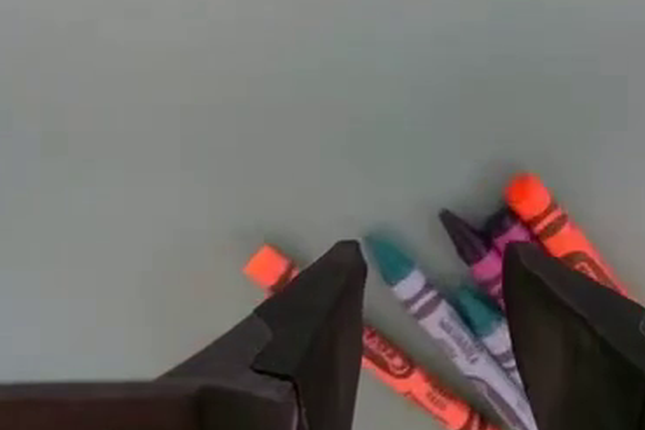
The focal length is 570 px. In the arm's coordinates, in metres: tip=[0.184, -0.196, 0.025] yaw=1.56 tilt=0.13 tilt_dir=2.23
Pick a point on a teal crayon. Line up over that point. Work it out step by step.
Teal crayon: at (409, 291)
Spot straight below the gripper: (417, 235)
Offset right in the image: about -0.002 m
Offset up in the image: about -0.012 m
Image right, in the arm's axes = (cos(yaw), sin(yaw)) = (cos(1.56), sin(1.56)) = (0.011, 1.000)
Image up, in the arm's axes = (-sin(yaw), cos(yaw)) = (-1.000, 0.011)
Move = offset right * image right + offset up * image up = -0.002 * (0.011, 1.000) + (-0.012) * (-1.000, 0.011) = (0.012, -0.002) m
Goal = tip + move = (0.184, -0.196) + (0.012, -0.002) = (0.196, -0.198) m
Length of the move = sqrt(0.012^2 + (-0.002)^2) = 0.012 m
Lined up before the move (within 0.02 m)? 0.012 < 0.02, so yes
